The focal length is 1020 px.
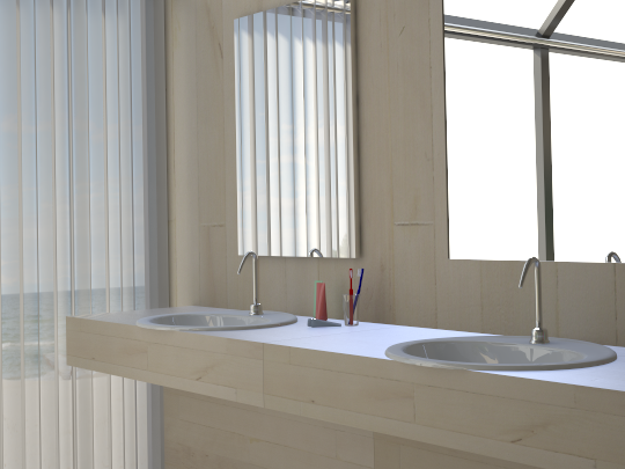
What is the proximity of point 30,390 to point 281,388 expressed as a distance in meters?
1.38

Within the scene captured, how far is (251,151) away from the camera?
3694 mm

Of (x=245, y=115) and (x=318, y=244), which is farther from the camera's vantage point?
(x=245, y=115)

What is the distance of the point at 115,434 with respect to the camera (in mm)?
3971

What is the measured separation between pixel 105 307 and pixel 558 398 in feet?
7.44

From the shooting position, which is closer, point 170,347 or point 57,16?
point 170,347

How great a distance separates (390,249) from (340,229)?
22 cm

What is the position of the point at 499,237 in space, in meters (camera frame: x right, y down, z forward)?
(0.52, 0.01, 2.83)

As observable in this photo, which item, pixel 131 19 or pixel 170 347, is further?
pixel 131 19

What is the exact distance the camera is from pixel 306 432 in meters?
3.31

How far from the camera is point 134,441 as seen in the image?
3.98 m

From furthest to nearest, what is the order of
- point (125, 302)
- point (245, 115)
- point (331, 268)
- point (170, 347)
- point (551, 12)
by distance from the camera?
point (125, 302), point (245, 115), point (331, 268), point (170, 347), point (551, 12)

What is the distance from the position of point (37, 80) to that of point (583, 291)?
2.20m

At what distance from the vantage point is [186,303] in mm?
4106

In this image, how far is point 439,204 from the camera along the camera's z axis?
3003 mm

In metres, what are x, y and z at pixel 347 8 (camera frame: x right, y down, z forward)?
(0.11, -0.73, 3.26)

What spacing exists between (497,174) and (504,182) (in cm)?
3

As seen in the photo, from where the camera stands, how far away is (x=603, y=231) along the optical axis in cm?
256

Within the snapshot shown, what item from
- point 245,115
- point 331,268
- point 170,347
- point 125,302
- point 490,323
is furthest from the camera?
point 125,302

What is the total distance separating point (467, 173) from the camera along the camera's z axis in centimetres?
292

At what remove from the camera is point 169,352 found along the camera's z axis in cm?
318

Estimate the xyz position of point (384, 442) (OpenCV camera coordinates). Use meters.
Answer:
(0.21, 0.61, 3.02)

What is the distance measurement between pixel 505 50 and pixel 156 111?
1.71m
